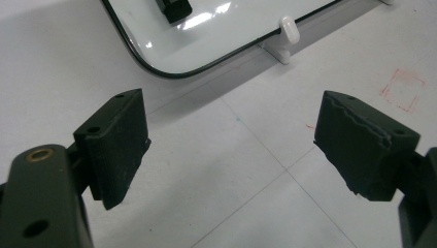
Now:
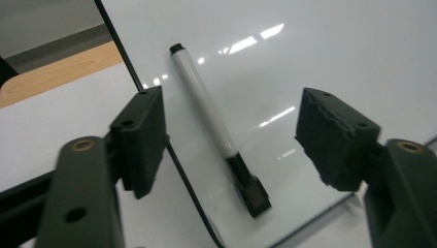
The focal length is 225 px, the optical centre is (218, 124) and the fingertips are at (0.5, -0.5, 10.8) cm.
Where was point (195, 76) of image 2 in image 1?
out of view
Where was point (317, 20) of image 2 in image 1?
out of view
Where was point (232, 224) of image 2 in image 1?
[151, 35]
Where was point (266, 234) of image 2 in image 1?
[193, 53]
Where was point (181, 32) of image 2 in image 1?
out of view
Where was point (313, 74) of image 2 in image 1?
out of view
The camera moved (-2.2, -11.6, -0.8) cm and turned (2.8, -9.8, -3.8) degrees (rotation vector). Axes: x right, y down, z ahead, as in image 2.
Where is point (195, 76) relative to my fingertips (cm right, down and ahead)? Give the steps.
Same point in image 1: out of view, so can't triangulate
Depth by eye ≈ 13.9 cm
Right of the camera = (x - centre x) * depth / focal length = (195 - 218) * 13.9 / 225 = -1.4 cm
Down from the camera = (y - centre y) * depth / focal length = (76 - 124) * 13.9 / 225 = -3.0 cm
From the fingertips = (right, down, depth) - fingertips = (-1.4, -3.0, 13.9) - (0.5, -0.5, 10.8) = (-1.9, -2.5, 3.1) cm
Between the fingers? no
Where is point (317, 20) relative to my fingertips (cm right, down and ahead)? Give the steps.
Same point in image 1: out of view, so can't triangulate
Depth by eye ≈ 16.5 cm
Right of the camera ≈ 7.4 cm
Down from the camera ≈ -7.7 cm
From the fingertips = (right, down, depth) - fingertips = (7.4, -7.7, 16.5) - (0.5, -0.5, 10.8) = (6.9, -7.2, 5.7) cm
Between the fingers? no
